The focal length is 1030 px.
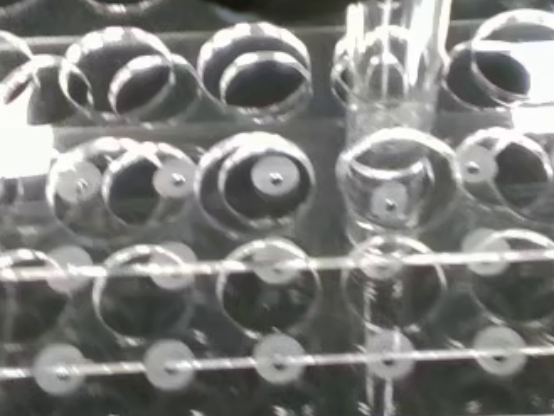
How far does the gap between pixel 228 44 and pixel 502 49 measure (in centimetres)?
5.3

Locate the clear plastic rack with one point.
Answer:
(263, 400)

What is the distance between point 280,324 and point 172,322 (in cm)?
2.1

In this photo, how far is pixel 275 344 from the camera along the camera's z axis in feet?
0.649

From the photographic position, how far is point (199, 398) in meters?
0.222

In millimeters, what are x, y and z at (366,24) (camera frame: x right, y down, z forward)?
(15, -32, 179)

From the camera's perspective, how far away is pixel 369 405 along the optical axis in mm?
219

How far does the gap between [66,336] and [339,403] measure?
0.060 metres

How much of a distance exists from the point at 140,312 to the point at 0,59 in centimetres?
5.6

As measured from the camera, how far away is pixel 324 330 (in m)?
0.197

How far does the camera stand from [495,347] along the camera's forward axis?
199 millimetres

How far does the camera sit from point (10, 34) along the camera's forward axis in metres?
0.200

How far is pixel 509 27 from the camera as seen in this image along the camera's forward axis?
19.3 cm

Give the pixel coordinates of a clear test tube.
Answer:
(396,86)

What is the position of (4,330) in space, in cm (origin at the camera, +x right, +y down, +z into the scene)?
(-5.5, 2.5, 21.0)

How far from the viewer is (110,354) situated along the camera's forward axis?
202 millimetres
